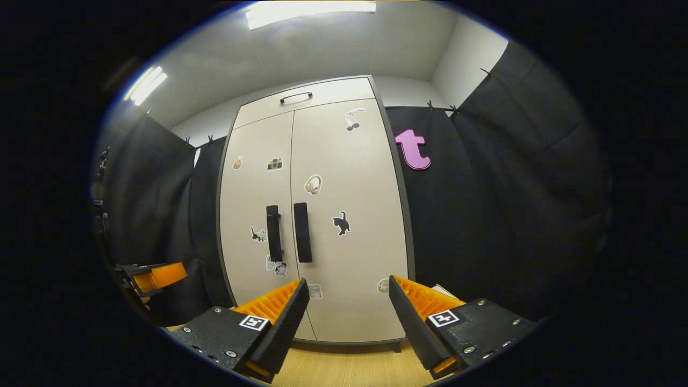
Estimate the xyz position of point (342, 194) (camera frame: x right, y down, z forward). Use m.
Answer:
(-0.006, -0.007, 0.395)

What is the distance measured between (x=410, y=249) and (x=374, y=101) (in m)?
0.48

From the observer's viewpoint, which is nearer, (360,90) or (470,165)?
(360,90)

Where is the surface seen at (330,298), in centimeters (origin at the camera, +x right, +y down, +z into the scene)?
(-3.6, 27.5, 34.7)

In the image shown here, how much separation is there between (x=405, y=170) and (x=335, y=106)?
542mm

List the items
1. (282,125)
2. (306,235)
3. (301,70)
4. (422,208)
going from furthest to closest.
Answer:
(301,70)
(422,208)
(282,125)
(306,235)

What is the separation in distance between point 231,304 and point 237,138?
0.99 metres

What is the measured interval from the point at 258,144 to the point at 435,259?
0.94 meters

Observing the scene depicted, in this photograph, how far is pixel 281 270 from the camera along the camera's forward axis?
1.220ft

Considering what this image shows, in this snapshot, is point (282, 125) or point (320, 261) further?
point (282, 125)

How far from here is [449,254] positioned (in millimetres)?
717

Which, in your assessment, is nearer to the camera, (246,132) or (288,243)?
(288,243)

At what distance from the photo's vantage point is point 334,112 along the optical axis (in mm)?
451

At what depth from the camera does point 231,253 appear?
39.0cm

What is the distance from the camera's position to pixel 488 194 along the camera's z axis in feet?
2.31

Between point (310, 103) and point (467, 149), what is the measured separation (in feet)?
3.08

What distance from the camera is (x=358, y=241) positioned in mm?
370

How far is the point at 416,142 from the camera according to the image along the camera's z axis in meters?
0.86

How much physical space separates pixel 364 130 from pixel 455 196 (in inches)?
26.52

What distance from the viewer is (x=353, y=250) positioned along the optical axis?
367 mm

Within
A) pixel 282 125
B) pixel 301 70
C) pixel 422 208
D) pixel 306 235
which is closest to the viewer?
pixel 306 235

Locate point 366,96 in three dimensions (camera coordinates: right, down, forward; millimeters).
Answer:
(70, -368, 459)

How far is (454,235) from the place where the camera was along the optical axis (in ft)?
2.41
